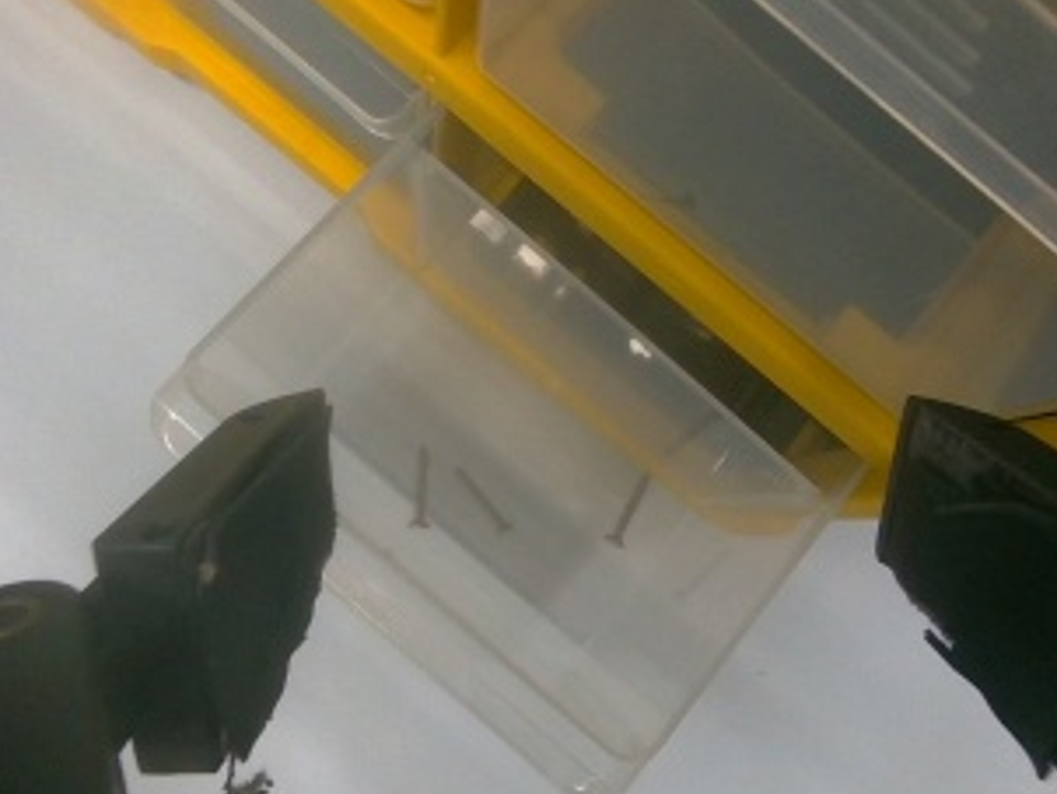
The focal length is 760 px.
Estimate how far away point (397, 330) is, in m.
0.159
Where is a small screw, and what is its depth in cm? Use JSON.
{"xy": [488, 501], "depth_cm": 15.9}
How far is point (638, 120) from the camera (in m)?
0.126
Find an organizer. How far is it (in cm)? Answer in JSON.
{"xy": [579, 522], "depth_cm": 16.1}
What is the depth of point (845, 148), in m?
0.103
